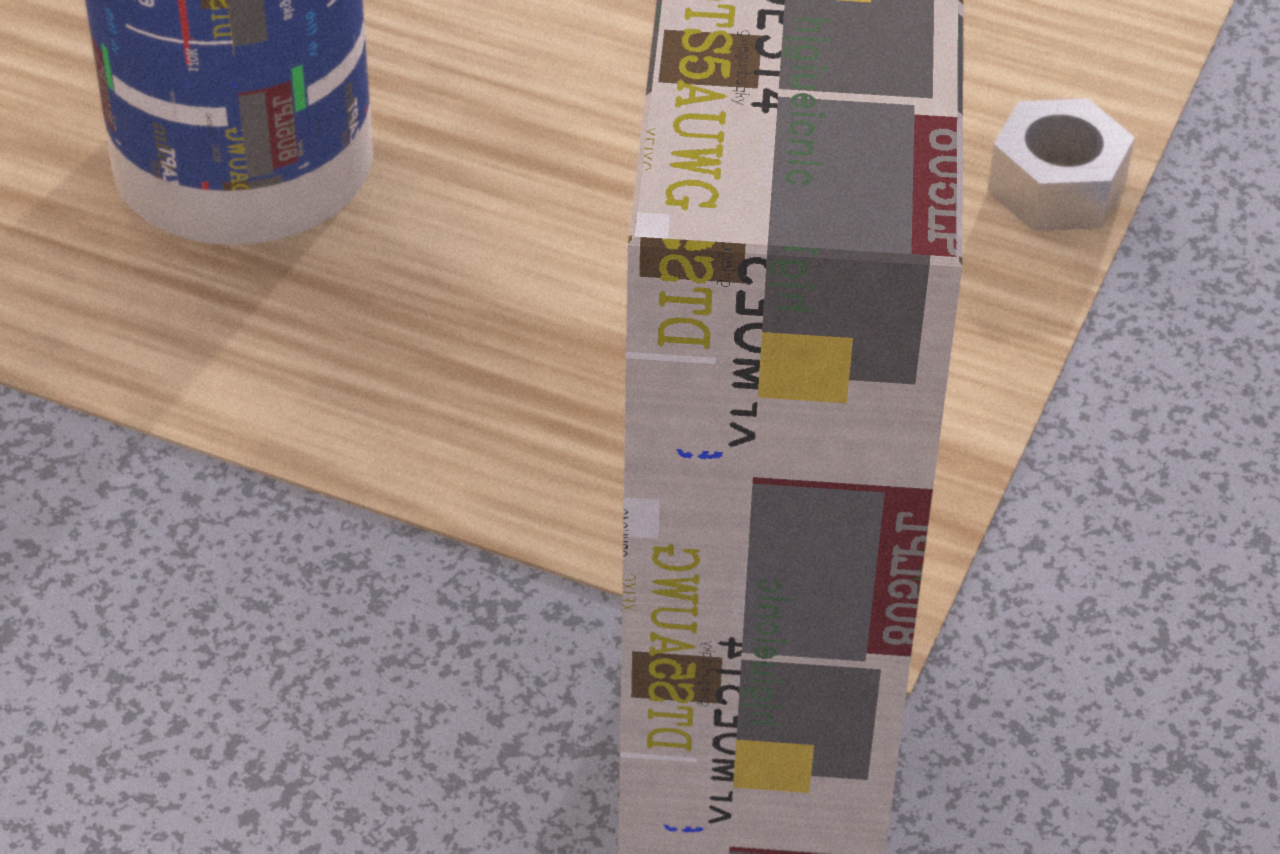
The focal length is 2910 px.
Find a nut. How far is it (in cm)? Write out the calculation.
Position in the image: (1065, 143)
Edges: (992, 155), (1127, 174)
Apparent size = sqrt((1127 - 992)^2 + (174 - 155)^2) = 136 px
True size: about 2.8 cm
Depth = focal length * true size / apparent size = 2910 * 2.8 / 136 = 59.9 cm
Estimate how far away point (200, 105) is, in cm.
57.2
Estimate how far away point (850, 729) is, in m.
0.413
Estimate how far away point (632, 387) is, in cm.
36.5
